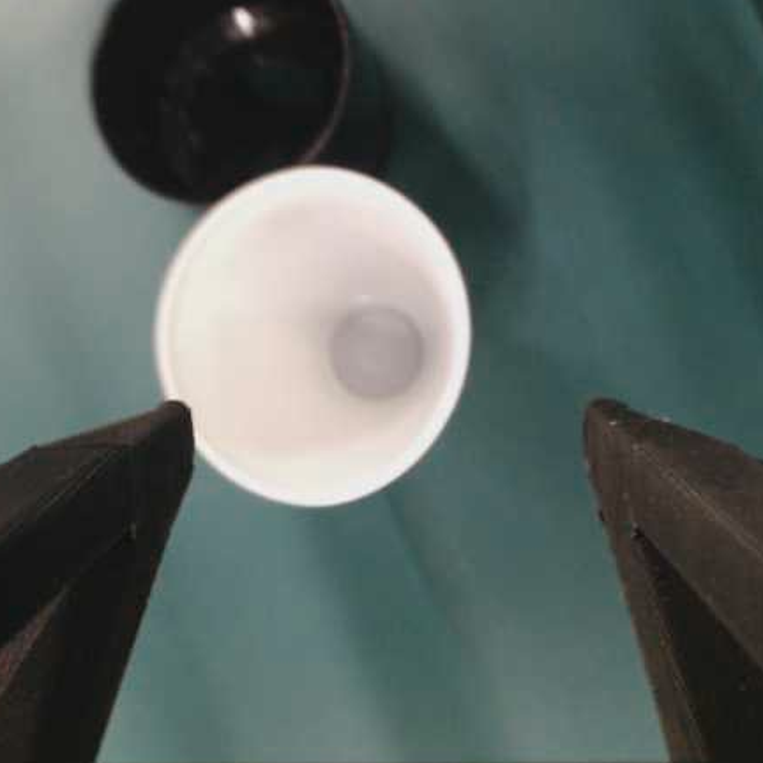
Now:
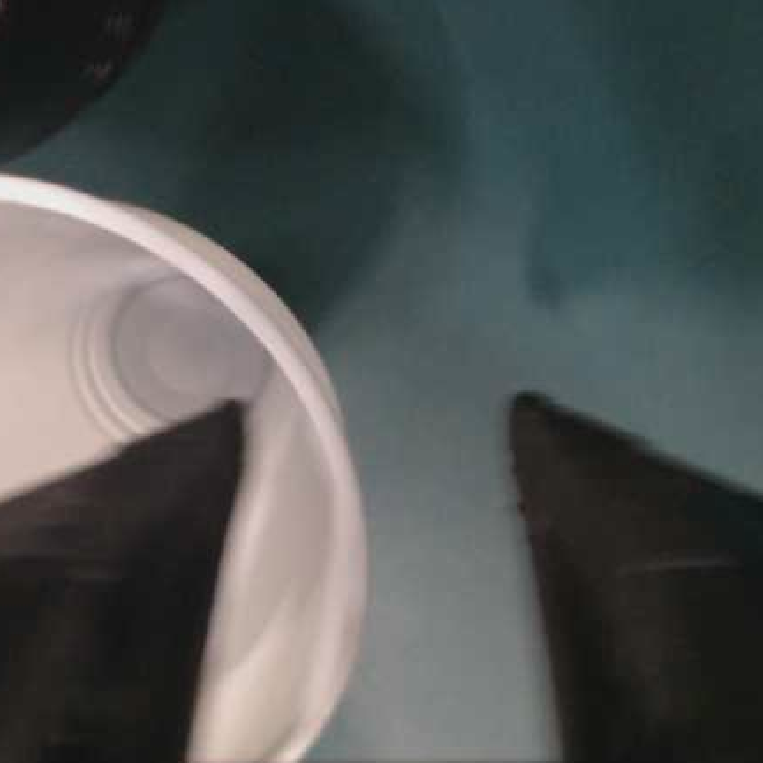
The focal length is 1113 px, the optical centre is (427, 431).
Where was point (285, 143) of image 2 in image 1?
hidden
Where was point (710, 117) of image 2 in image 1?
[665, 220]
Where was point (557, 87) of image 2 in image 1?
[580, 204]
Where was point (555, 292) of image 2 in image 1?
[579, 317]
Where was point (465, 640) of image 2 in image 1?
[520, 540]
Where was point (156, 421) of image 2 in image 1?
[343, 386]
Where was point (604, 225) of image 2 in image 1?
[607, 279]
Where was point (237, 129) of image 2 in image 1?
hidden
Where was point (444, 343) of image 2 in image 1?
[514, 346]
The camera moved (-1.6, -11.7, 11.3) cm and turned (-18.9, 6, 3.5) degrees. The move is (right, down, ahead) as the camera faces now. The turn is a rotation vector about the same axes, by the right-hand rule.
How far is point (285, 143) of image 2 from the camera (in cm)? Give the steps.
Match in image 1: hidden, so can't triangulate
Estimated depth ≈ 18.3 cm
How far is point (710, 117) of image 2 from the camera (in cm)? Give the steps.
Match in image 1: (665, 220)
Lens distortion: small
Without the rotation = (665, 220) rotated by (18.9, -6, -3.5) degrees = (540, -207)
Disparity in y = -207 − 117 = -324 px
Pixels from centre = -207 − 431 = -638 px
Depth = (focal length × move down − pixels from centre × move ahead) ÷ disparity = (1113 × (-11.7) − (-638) × 11.3) ÷ (-324) = (-13022.1 − (-7209.4)) ÷ (-324) = -5812.7 ÷ (-324) = 17.9 cm
